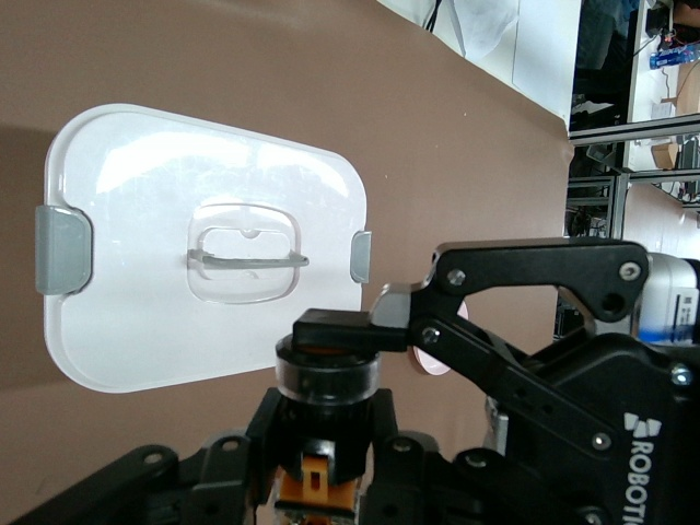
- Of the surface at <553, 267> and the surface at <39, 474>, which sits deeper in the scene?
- the surface at <39, 474>
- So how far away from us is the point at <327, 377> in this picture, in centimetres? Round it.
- approx. 13 cm
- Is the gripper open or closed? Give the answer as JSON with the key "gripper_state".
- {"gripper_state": "open"}
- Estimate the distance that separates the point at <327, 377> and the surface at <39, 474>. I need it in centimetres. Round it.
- approx. 48 cm
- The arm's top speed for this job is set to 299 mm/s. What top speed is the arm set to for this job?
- 299 mm/s
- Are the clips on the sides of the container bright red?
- No, they are grey.
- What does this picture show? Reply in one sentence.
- A black robotic gripper is seen above a brown surface that holds a white lidded container with grey side clips, with a cluttered work area in the background.
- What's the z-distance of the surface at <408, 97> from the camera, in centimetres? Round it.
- approx. 79 cm
